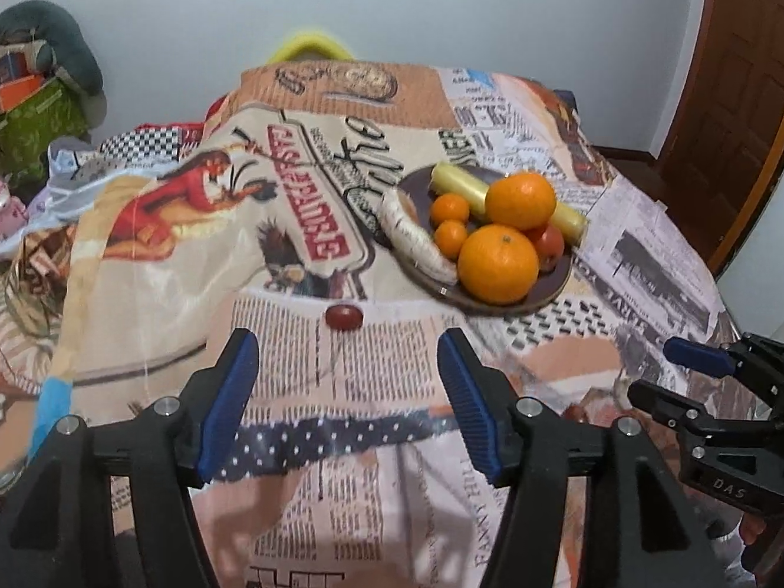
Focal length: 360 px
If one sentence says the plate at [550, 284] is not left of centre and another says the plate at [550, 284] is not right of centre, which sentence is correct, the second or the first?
The first

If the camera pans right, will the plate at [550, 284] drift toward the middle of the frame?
Yes

